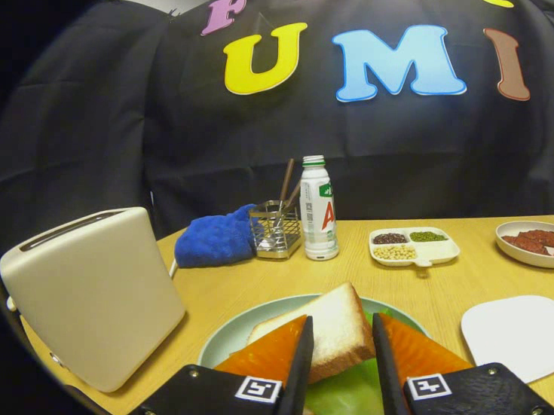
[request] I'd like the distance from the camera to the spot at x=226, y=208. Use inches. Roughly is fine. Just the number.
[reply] 35
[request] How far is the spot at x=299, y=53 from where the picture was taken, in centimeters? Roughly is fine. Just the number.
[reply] 65
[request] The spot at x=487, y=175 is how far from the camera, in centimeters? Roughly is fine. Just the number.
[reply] 50
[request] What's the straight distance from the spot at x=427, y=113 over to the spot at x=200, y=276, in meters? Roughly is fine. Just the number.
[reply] 0.70
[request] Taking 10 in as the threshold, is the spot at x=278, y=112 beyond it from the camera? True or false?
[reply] True.
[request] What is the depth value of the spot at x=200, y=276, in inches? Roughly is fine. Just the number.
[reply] 17
